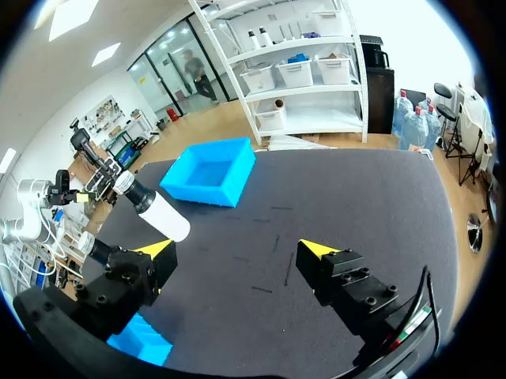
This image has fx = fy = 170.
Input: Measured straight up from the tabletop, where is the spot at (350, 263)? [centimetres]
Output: 19.1
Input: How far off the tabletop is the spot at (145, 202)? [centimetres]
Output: 13.8
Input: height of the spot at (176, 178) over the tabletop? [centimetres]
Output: 4.2
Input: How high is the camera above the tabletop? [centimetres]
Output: 28.1
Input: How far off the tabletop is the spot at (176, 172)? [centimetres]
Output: 5.3
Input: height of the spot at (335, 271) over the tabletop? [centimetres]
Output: 19.3
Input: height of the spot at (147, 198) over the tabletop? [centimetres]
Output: 14.0
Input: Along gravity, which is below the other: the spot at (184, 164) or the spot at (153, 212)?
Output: spot at (184, 164)
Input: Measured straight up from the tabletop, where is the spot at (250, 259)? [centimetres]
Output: 0.0
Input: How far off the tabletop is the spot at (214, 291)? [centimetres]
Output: 0.0
